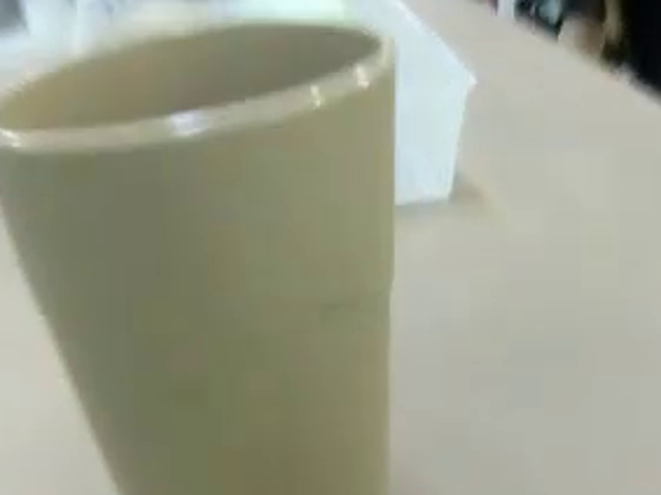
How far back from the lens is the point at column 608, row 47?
228.8 centimeters
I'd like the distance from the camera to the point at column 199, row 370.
15.1 centimeters
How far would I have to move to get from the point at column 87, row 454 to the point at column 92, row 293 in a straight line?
18.3 centimeters
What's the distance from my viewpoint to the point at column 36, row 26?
389.6 centimeters
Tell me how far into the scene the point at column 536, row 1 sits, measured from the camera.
287.2 centimeters
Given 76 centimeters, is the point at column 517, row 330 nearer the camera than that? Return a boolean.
true
